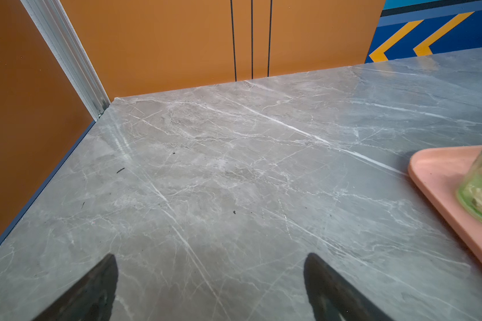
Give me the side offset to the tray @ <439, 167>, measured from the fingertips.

Right by 23.1cm.

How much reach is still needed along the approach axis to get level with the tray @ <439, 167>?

10.7cm.

